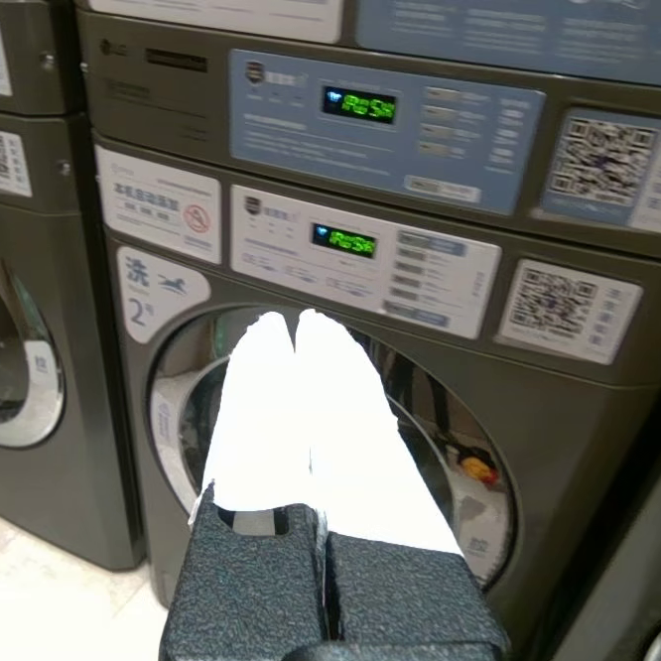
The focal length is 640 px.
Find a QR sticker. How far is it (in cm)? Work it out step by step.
Location: (605, 147)
Opposite edges: (595, 201), (610, 122)
Span in pixels = √((610 - 595)² + (201 - 122)²) = 80 px
True span ≈ 6.2 cm
Distance from the camera = focal length · true span / span in pixels = 640 · 6.2 / 80 = 49.6 cm
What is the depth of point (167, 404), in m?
0.971
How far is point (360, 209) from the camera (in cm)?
63.0
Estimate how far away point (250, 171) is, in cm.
66.9
